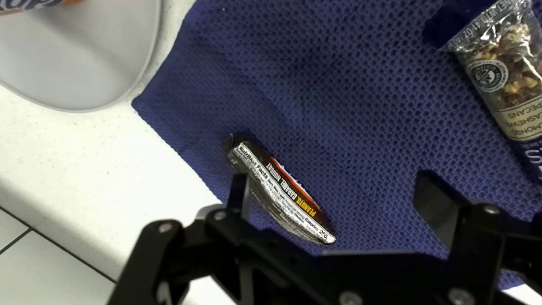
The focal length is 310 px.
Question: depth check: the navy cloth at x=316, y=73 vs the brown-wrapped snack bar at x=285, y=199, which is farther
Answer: The brown-wrapped snack bar is more distant.

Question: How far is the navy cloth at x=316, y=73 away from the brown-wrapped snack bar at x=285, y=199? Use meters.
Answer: Roughly 0.103 meters.

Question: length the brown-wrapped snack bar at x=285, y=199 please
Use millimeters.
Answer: 120 millimeters end to end.

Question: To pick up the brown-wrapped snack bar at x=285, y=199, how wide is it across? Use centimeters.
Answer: About 3.4 centimeters.

